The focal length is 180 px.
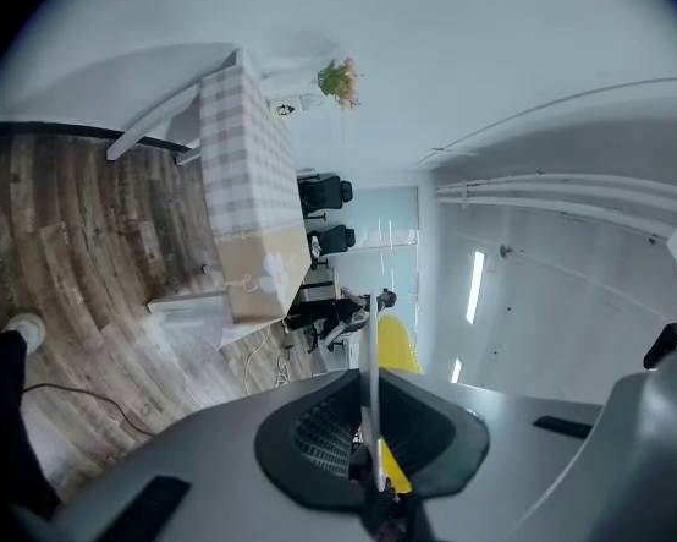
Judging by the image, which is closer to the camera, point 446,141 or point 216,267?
point 216,267

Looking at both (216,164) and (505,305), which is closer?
(216,164)

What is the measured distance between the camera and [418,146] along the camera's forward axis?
5.260 feet

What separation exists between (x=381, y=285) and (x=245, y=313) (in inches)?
125.88

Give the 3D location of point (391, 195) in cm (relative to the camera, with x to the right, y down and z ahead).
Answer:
(91.4, -135.1, 303.8)

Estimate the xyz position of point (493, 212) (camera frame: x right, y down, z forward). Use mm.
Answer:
(2492, -1002, 2336)

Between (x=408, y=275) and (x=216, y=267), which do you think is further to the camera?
(x=408, y=275)

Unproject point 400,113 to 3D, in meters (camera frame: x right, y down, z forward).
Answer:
(0.363, -1.020, 0.935)

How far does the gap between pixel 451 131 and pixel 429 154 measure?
0.821 m

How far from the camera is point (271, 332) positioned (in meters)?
2.025

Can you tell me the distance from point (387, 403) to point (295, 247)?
85.4cm

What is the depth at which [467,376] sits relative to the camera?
3.231 meters

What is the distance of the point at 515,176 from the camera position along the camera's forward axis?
124.2cm

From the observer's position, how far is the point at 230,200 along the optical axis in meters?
0.508

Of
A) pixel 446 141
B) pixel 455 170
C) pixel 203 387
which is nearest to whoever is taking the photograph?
pixel 203 387

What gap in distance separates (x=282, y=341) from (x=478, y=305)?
2858mm

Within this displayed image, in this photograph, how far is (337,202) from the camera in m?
2.832

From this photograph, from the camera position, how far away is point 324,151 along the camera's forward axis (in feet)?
5.401

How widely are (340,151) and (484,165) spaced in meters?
2.317

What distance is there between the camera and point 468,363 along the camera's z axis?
3.192 meters

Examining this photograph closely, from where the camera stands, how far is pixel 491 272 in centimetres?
236.0

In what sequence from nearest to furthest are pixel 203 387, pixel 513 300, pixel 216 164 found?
pixel 216 164 < pixel 203 387 < pixel 513 300

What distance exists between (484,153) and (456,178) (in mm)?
1376
